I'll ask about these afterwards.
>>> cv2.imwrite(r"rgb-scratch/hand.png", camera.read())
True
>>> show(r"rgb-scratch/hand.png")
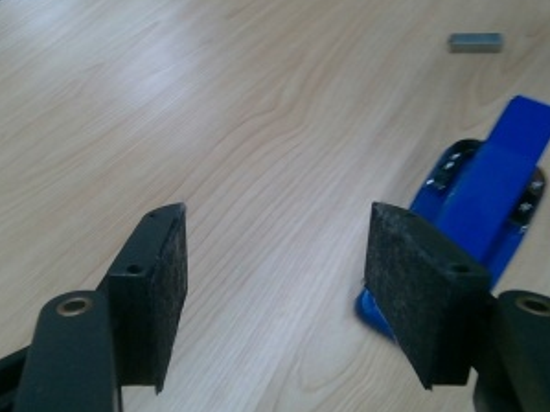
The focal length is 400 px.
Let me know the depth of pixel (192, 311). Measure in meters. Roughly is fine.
Approximately 0.21 m.
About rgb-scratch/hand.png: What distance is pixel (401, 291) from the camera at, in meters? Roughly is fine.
Approximately 0.09 m.
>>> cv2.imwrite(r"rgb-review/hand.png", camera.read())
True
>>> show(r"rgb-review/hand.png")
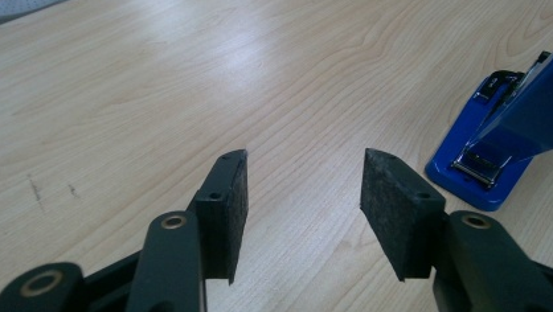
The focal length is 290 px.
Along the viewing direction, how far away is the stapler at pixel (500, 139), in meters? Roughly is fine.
Roughly 0.16 m from the viewpoint.
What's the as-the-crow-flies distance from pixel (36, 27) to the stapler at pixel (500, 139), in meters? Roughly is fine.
They're about 0.47 m apart.
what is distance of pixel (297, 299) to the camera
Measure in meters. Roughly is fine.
Its depth is about 0.16 m.
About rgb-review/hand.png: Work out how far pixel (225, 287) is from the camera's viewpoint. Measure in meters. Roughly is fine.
Close to 0.16 m.
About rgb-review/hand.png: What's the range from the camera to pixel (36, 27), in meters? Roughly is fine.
0.34 m or so.
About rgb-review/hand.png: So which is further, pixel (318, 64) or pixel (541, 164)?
Farther: pixel (318, 64)
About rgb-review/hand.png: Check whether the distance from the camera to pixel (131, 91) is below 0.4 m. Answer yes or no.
Yes.
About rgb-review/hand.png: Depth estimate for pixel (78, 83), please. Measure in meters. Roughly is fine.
Pixel (78, 83) sits about 0.27 m away.
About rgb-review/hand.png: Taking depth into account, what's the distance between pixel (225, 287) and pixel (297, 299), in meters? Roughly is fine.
Best guess: 0.04 m.
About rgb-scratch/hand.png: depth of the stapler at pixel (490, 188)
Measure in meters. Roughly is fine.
0.19 m from the camera.
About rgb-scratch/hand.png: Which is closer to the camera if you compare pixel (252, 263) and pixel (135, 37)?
Pixel (252, 263) is closer to the camera.
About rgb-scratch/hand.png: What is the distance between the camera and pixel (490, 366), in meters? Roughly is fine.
About 0.07 m.
